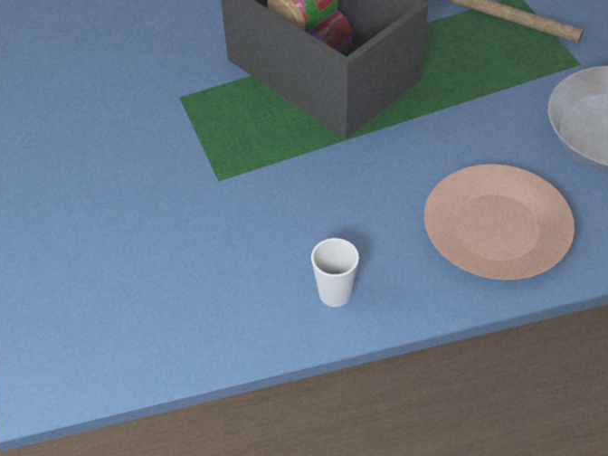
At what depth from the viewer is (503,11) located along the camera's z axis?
1.77m

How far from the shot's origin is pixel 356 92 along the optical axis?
1.54 metres

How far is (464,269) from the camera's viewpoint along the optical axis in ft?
4.60

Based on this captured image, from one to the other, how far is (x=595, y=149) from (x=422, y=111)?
299 millimetres

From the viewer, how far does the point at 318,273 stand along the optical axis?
4.371 feet

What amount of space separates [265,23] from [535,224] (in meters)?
0.56

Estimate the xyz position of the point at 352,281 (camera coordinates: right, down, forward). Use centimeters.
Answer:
(7.0, 7.8, 135.9)

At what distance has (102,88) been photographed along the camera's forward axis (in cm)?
170.4

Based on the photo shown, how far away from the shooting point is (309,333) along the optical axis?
4.489ft

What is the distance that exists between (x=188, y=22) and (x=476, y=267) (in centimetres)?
77.8

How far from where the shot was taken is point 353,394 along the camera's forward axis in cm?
207.2

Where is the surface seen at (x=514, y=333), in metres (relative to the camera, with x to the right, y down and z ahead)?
(0.484, 0.243, 2.159)

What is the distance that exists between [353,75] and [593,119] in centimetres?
43.6

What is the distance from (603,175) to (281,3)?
23.93 inches

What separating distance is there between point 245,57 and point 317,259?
0.50 meters

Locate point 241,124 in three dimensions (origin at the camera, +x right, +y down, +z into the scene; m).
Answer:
(-0.110, -0.182, 1.636)

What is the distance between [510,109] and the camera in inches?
64.57

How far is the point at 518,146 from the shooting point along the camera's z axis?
5.201ft
